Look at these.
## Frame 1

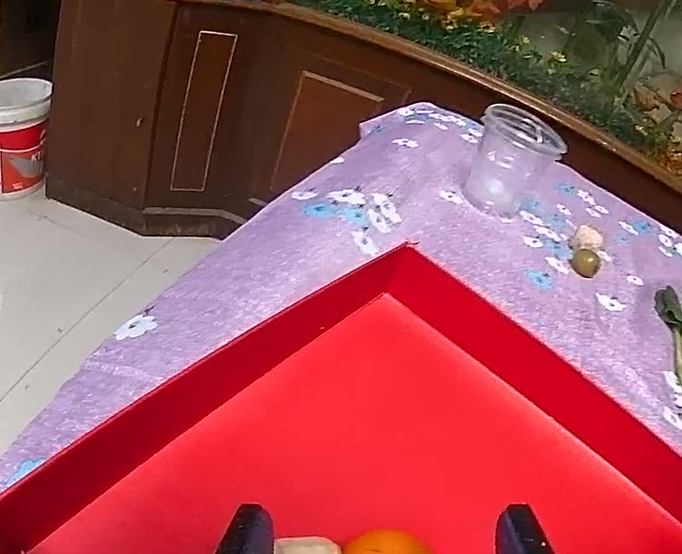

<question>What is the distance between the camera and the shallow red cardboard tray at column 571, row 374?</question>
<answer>24.5 centimetres</answer>
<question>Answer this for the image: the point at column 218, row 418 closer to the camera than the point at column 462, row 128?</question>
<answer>Yes</answer>
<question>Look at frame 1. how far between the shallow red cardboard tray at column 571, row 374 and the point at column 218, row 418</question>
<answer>16.9 centimetres</answer>
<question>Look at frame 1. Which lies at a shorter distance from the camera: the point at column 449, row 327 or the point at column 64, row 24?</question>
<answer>The point at column 449, row 327</answer>
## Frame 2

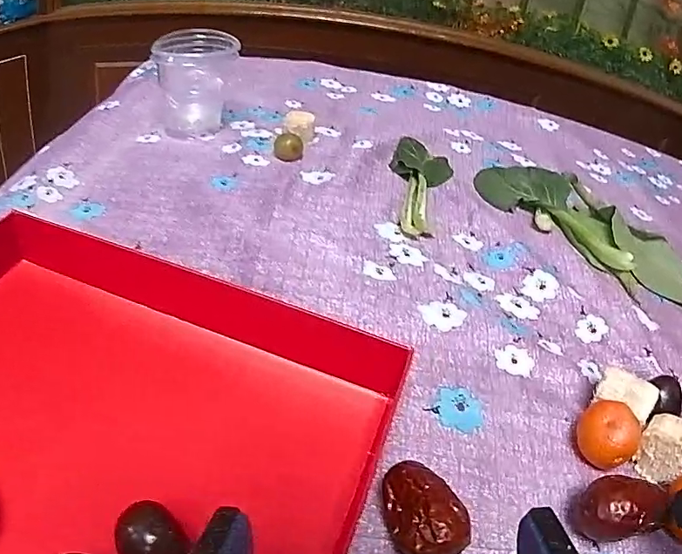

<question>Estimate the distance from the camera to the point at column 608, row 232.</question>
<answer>40.9 centimetres</answer>
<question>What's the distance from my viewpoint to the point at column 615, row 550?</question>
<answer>19.1 centimetres</answer>
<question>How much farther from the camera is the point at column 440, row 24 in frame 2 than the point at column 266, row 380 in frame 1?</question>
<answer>103.0 centimetres</answer>
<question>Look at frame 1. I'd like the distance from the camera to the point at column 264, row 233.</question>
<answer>32.6 centimetres</answer>
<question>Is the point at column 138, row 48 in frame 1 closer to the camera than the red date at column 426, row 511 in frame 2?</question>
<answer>No</answer>
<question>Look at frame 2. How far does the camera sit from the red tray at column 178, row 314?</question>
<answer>26.1 centimetres</answer>
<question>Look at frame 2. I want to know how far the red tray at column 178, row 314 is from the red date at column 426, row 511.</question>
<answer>15.5 centimetres</answer>
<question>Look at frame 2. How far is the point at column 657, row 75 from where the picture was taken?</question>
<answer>125.8 centimetres</answer>
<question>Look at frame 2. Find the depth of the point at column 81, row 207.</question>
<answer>34.9 centimetres</answer>
